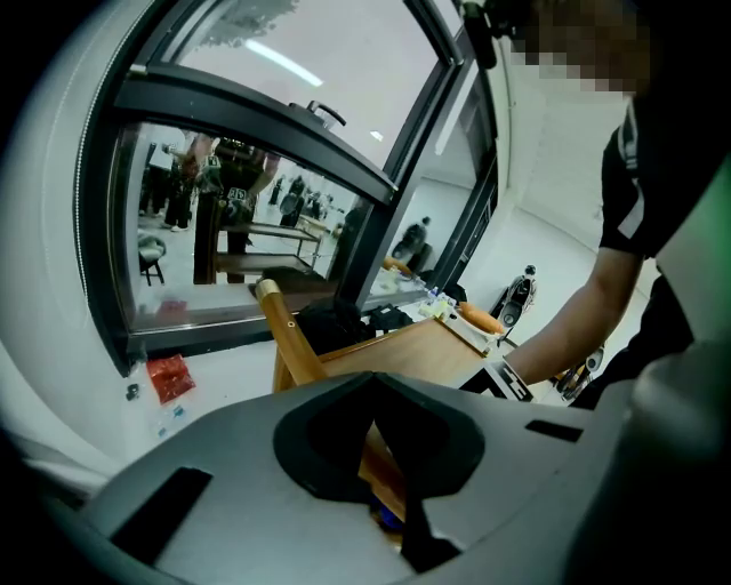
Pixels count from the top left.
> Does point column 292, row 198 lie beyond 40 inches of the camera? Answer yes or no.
No.
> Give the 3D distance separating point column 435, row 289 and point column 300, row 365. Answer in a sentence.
The distance from point column 435, row 289 to point column 300, row 365 is 70.3 inches.
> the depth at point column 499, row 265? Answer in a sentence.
Point column 499, row 265 lies at roughly 103.9 inches from the camera.
